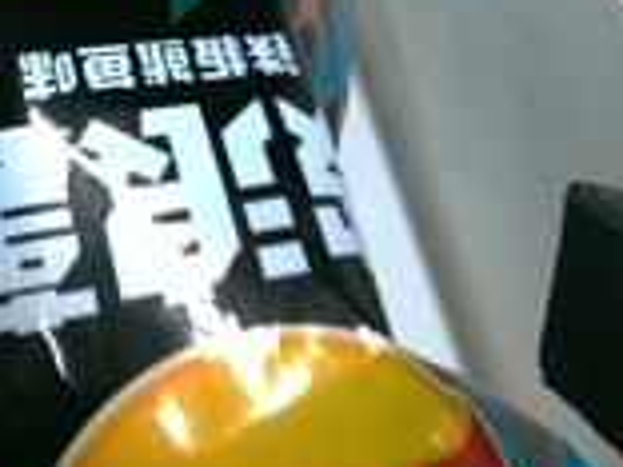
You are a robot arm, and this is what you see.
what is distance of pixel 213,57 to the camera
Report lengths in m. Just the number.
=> 0.102
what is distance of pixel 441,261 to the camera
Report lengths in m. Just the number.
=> 0.228
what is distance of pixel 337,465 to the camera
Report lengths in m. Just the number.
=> 0.091
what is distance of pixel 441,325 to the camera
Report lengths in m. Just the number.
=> 0.228
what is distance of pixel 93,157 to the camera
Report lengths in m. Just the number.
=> 0.092
